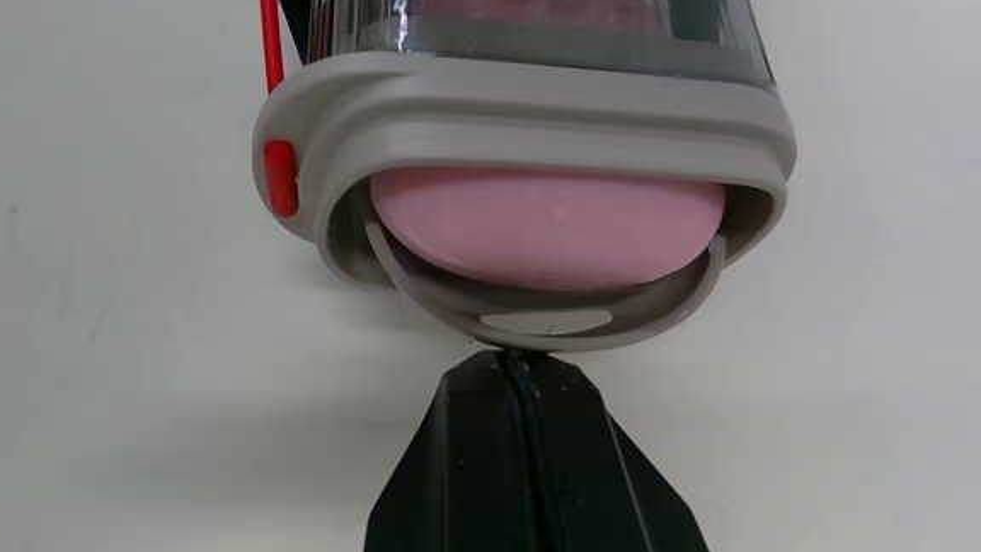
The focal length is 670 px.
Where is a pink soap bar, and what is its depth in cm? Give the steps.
Pixel: (525, 229)
Opposite edges: (383, 223), (711, 240)
Apparent size = √((711 − 383)² + (240 − 223)²) = 328 px
Real size ≈ 3.9 cm
Depth = focal length × real size ÷ apparent size = 670 × 3.9 ÷ 328 = 8.0 cm
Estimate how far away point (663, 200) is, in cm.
7.8
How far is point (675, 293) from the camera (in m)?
0.085
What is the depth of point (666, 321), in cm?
8.5
